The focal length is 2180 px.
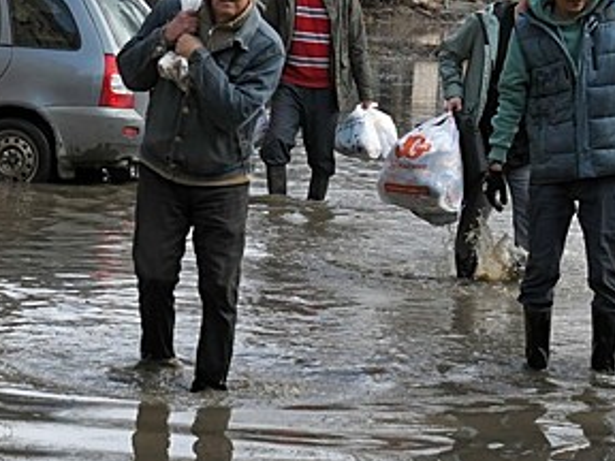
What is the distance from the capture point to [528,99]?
9.30m

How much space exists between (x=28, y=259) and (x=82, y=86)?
13.1ft

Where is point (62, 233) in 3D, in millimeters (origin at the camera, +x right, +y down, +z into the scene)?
(-1533, 20, 13675)

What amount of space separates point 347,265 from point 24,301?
96.7 inches

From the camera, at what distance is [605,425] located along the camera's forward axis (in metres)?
8.35

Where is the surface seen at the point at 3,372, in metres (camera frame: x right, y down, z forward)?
(-1.25, 0.58, 8.95)

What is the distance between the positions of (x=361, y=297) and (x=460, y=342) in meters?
1.39

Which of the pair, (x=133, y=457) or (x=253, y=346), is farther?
(x=253, y=346)

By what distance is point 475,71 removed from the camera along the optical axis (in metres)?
11.8

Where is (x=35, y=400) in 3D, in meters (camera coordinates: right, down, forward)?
(-1.04, 0.65, 8.37)

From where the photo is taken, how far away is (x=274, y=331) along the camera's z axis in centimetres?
1029

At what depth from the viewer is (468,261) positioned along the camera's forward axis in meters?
12.2

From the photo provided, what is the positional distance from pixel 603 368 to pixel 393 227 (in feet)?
17.5

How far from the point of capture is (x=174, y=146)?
332 inches

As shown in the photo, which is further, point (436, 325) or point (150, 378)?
point (436, 325)

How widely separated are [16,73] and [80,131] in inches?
25.5

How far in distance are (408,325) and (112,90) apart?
20.0ft

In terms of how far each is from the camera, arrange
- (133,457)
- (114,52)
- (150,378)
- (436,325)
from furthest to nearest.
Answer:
(114,52), (436,325), (150,378), (133,457)

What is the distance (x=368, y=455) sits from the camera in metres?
7.61

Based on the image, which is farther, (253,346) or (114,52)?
(114,52)

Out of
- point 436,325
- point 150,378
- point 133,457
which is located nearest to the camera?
point 133,457

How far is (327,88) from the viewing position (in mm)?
14523

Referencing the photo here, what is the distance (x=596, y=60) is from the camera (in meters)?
9.03
